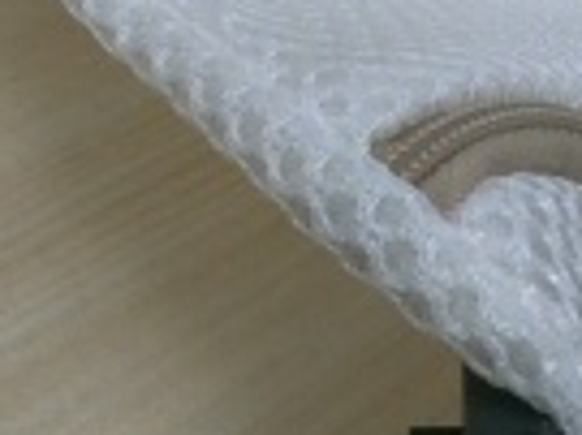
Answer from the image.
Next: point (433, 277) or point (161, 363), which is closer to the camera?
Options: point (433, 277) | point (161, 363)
point (433, 277)
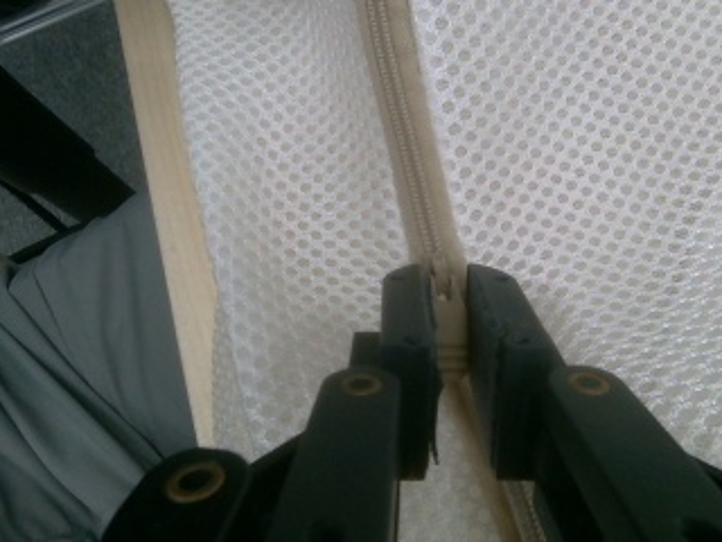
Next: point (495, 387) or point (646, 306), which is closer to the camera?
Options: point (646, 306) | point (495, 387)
point (495, 387)
